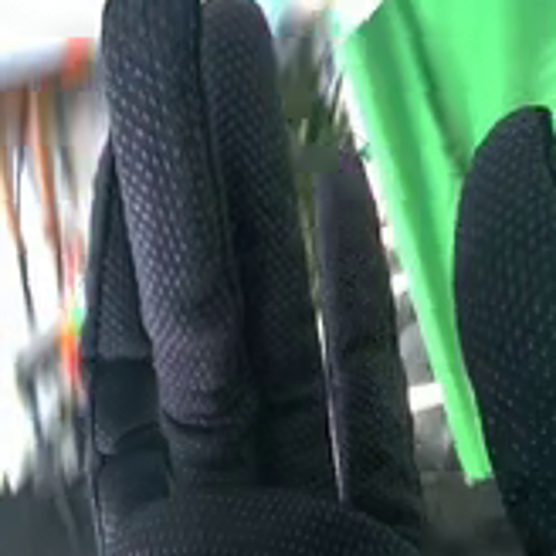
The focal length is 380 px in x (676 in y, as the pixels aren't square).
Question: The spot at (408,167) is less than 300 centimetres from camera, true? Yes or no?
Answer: Yes

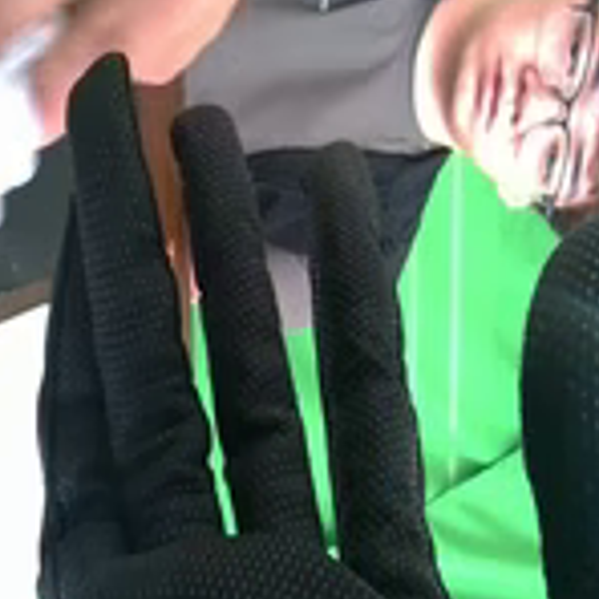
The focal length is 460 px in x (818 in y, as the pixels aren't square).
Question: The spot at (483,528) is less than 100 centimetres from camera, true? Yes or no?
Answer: No

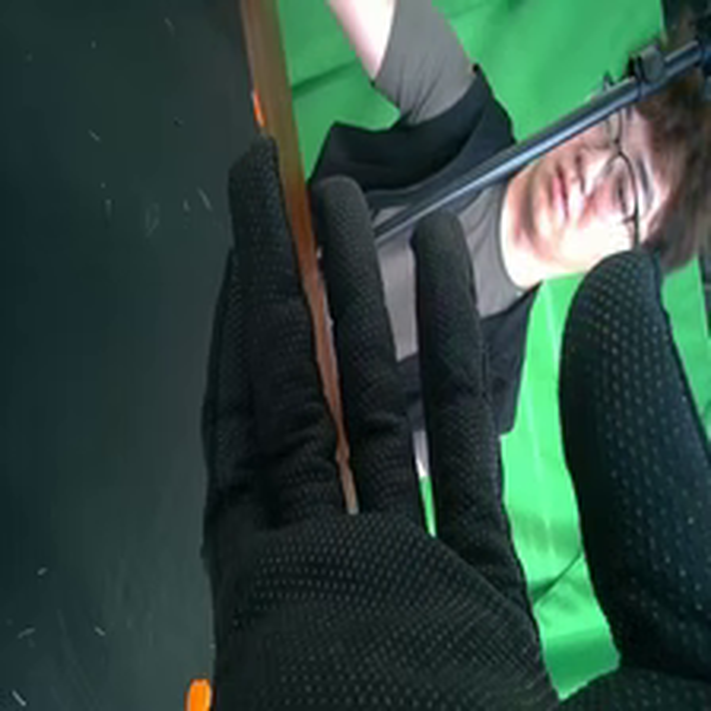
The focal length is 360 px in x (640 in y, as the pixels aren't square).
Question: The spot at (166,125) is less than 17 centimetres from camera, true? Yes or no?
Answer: No

